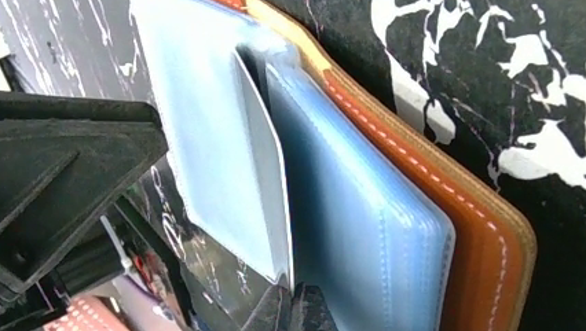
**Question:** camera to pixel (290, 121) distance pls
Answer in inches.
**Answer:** approx. 5.2 inches

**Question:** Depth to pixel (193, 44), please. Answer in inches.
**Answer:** approx. 6.5 inches

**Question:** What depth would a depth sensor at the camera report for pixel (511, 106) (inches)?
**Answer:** approx. 3.8 inches

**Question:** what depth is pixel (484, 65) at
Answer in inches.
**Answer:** approx. 3.9 inches

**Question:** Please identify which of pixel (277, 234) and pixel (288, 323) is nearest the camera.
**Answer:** pixel (288, 323)

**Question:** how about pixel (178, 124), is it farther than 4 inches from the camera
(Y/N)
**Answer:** Y

